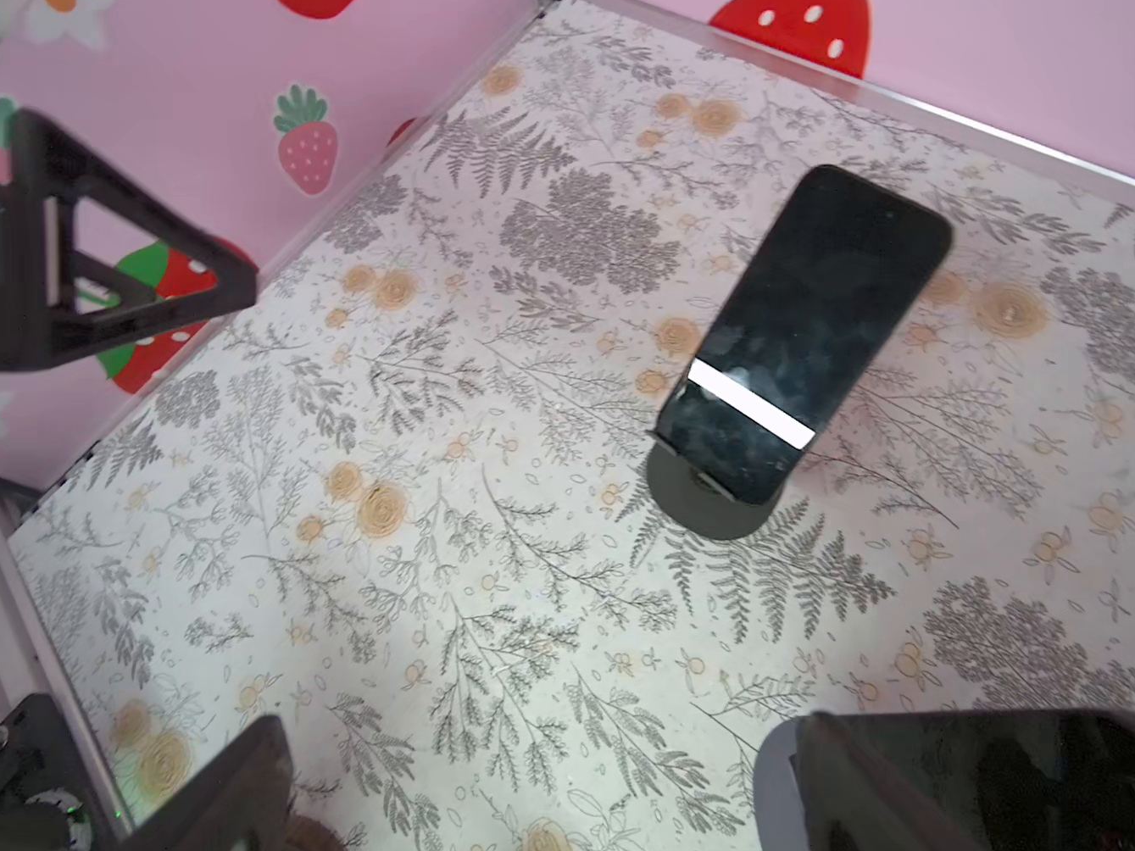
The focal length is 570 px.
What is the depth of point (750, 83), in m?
0.495
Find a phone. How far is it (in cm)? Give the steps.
Location: (849, 256)
Opposite edges: (734, 289), (860, 375)
Span in the image = sqrt((860 - 734)**2 + (375 - 289)**2) = 153 px
Real span ~ 7.0 cm
Depth = focal length * real span / span in the image = 570 * 7.0 / 153 = 26.1 cm
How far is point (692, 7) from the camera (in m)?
0.552
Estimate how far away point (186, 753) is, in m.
0.372
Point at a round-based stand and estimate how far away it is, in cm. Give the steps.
Location: (691, 510)
Opposite edges: (645, 477), (766, 521)
Span in the image = sqrt((766 - 645)**2 + (521 - 477)**2) = 129 px
Real span ~ 7.7 cm
Depth = focal length * real span / span in the image = 570 * 7.7 / 129 = 34.0 cm
